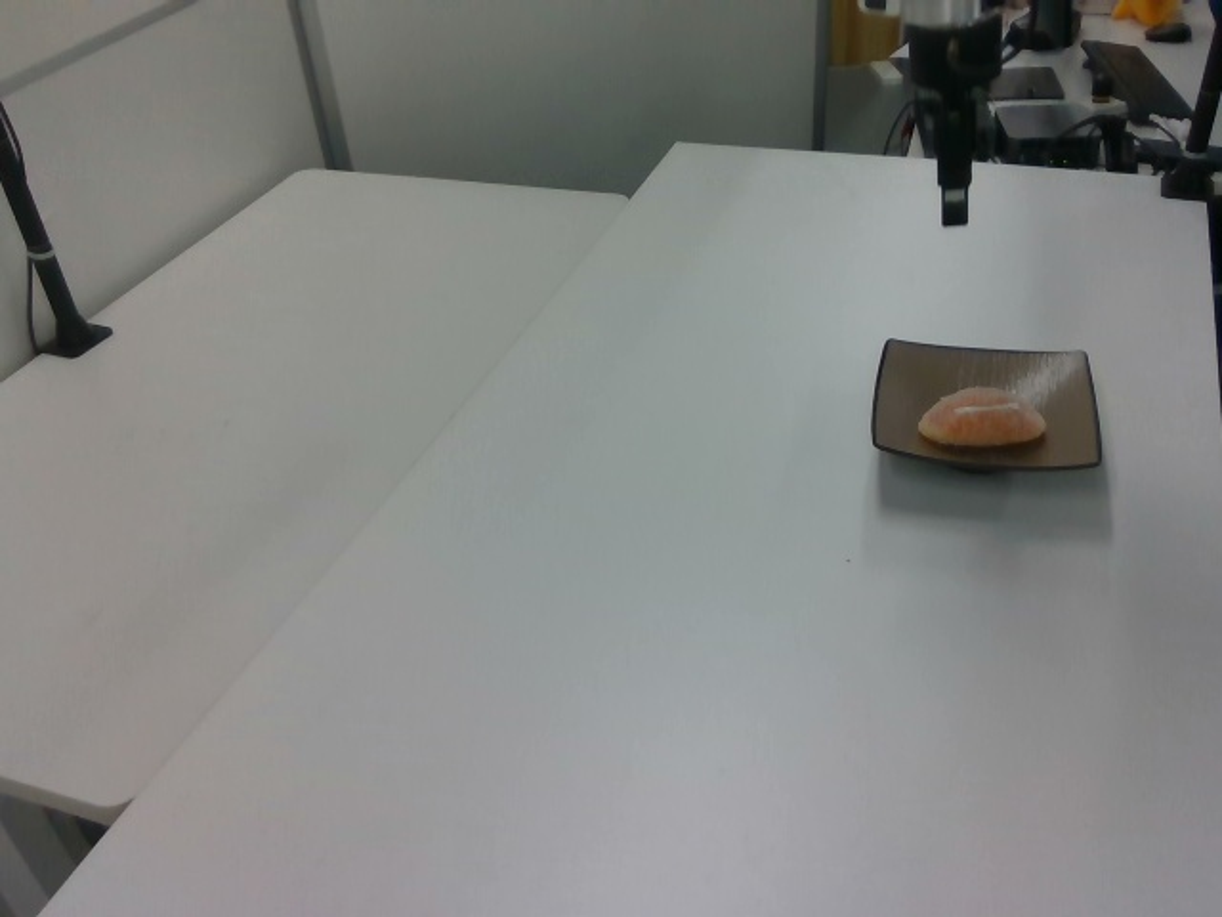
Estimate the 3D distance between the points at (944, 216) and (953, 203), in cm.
1.8
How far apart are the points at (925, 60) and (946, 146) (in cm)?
7.5
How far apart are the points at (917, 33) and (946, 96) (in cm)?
5.9
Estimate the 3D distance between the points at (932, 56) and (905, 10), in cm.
4.3
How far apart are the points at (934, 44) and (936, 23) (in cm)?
1.9
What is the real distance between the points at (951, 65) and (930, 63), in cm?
1.7
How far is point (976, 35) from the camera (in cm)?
94.3
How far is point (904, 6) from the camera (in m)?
0.957
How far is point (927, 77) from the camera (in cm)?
97.3
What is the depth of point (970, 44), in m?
0.946
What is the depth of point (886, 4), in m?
0.984
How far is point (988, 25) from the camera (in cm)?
96.0
